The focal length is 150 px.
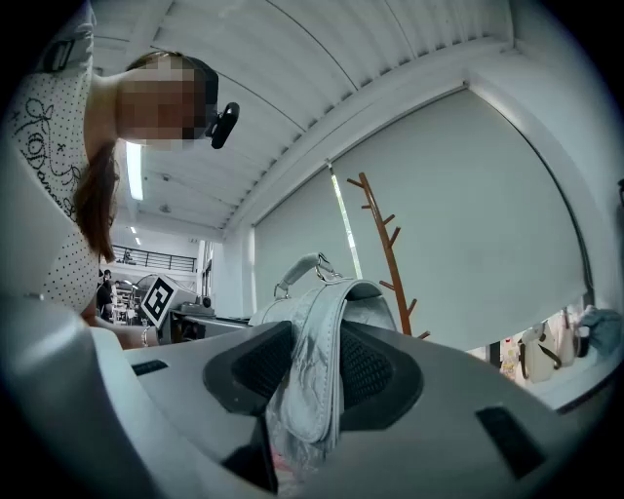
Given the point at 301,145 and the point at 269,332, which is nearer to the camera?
the point at 269,332

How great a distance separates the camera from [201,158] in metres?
1.460

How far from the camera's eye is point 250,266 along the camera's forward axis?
7.691 feet

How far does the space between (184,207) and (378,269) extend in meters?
3.191

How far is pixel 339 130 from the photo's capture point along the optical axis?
51.03 inches

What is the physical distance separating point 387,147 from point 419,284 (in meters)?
1.201

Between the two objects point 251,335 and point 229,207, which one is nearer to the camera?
point 251,335

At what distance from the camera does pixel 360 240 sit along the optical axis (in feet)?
3.884

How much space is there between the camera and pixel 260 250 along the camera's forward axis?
227.7 centimetres

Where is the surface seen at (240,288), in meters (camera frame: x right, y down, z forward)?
(-1.157, 0.640, 2.186)

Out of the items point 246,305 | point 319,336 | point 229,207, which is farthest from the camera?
point 229,207

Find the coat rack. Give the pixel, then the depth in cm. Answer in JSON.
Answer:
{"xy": [390, 257], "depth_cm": 55.1}

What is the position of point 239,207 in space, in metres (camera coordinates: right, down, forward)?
(-1.379, -0.789, 2.561)

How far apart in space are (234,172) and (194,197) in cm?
91.7

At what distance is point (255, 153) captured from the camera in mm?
1644

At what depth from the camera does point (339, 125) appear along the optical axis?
1.263 metres

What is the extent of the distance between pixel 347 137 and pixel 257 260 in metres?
2.083

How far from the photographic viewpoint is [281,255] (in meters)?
1.867
